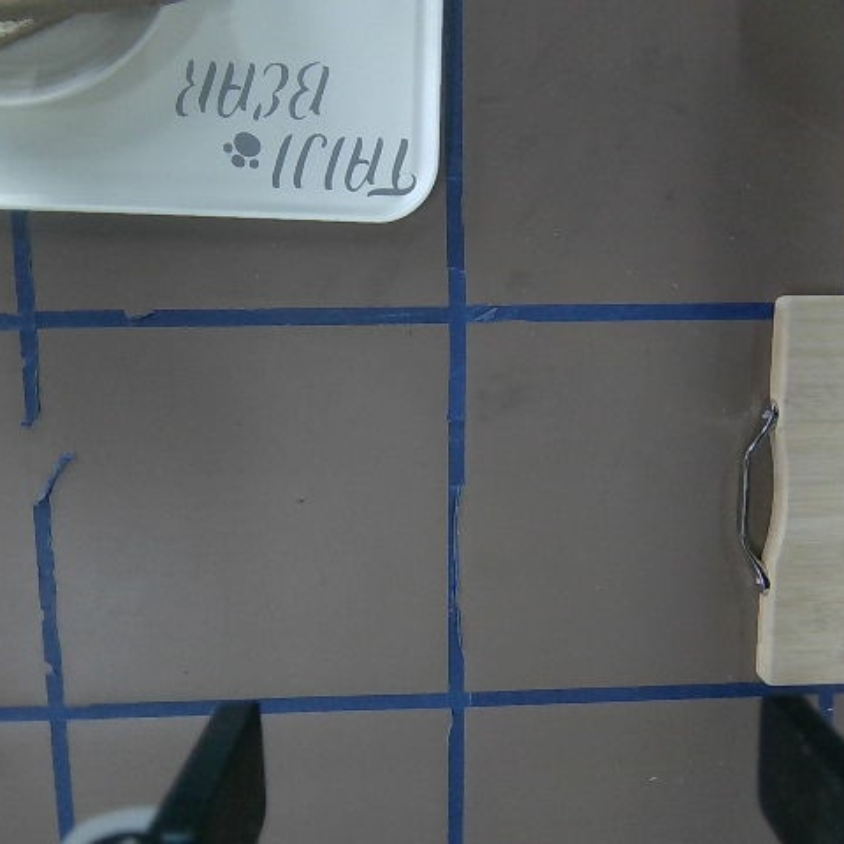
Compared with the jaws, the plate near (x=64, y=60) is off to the left.
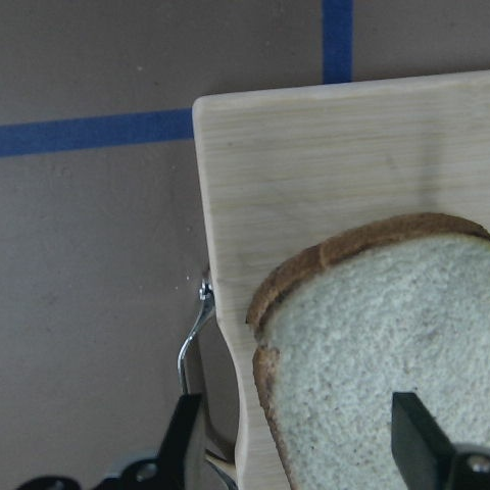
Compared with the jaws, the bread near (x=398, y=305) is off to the right.
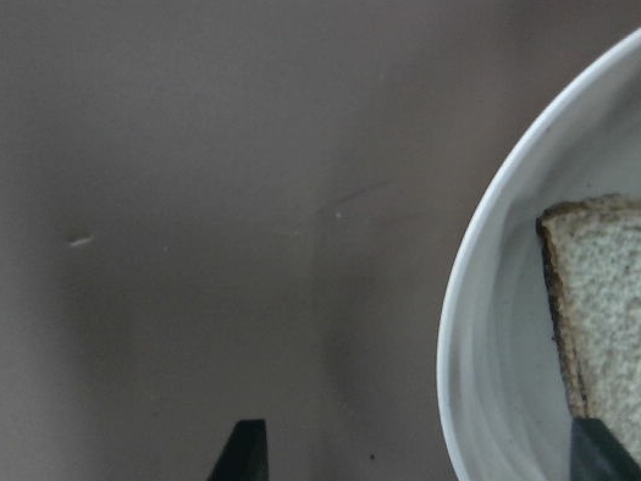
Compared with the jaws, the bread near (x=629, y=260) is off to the right.
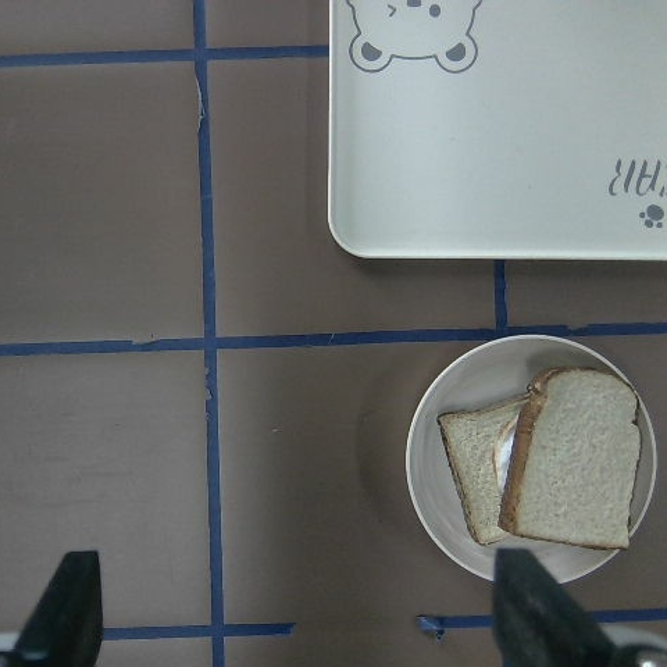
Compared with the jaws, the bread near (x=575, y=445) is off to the right.
